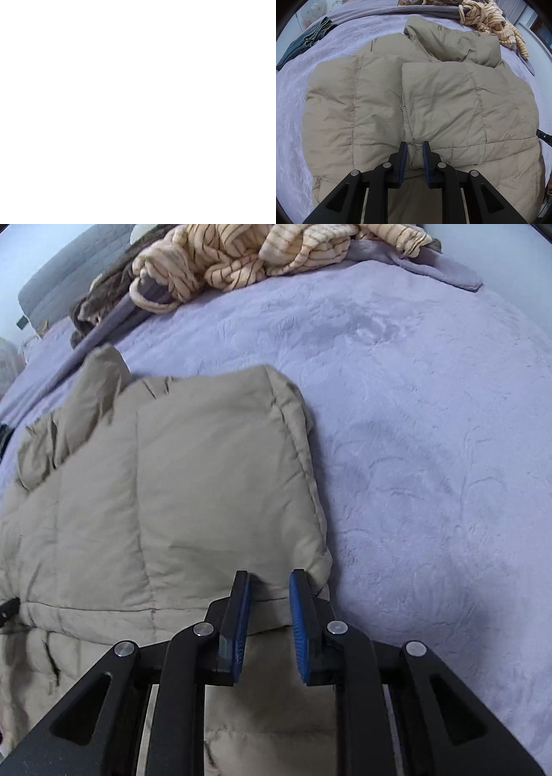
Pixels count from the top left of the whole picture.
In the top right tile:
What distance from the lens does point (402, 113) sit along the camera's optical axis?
0.112 meters

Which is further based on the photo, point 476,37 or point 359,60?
point 476,37

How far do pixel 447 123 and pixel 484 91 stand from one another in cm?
7.4

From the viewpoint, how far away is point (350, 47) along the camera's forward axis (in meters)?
0.176

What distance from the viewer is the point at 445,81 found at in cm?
11.8

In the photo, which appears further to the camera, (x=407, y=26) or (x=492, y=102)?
(x=407, y=26)

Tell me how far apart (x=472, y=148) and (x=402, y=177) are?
3.26 inches

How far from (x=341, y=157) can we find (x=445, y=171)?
10.4 cm

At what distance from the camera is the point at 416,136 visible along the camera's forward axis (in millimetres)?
108

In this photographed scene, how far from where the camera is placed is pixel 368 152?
0.316ft

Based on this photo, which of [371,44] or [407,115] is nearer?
[407,115]

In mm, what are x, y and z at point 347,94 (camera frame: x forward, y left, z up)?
(104, 77, 27)

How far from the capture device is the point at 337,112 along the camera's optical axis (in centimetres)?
9.7

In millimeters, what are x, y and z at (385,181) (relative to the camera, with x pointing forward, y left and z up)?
(64, 20, -45)

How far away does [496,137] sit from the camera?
105 millimetres

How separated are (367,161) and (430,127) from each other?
0.073 meters

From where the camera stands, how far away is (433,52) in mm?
157

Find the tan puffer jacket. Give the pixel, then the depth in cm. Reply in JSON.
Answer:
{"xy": [431, 103], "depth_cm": 11.3}
